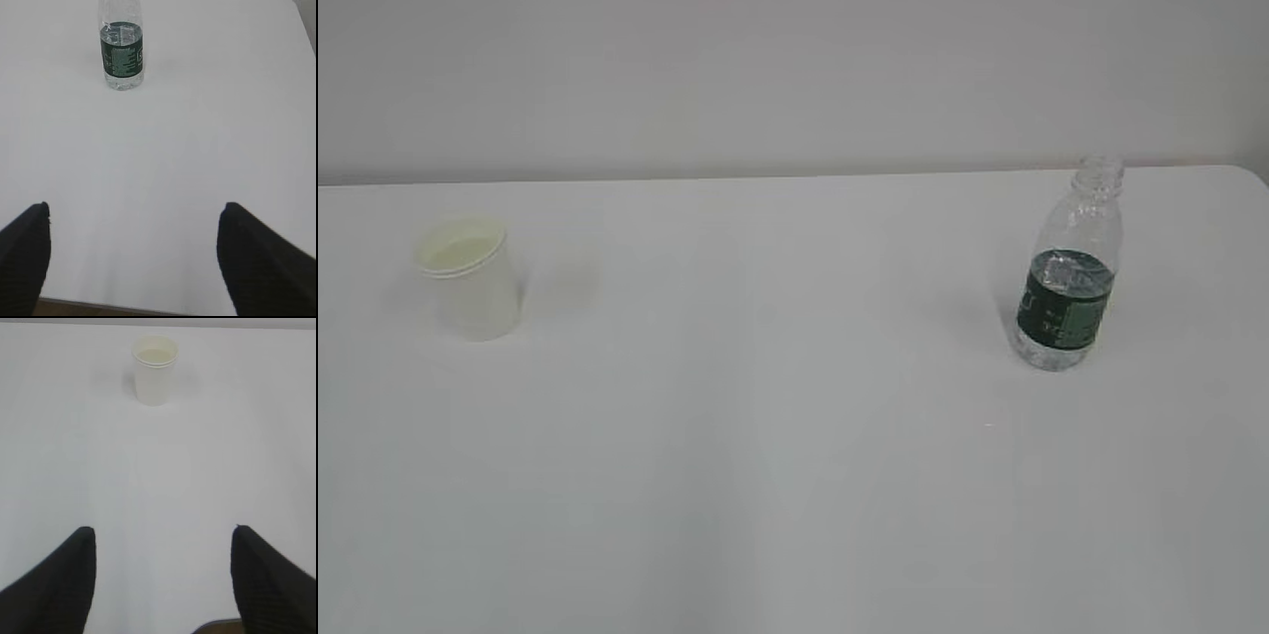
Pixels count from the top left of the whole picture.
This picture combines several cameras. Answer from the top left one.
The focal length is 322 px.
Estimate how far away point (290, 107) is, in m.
0.471
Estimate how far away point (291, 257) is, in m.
0.085
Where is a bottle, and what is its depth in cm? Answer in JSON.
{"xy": [120, 51], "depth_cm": 42.4}
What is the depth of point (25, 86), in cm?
49.0
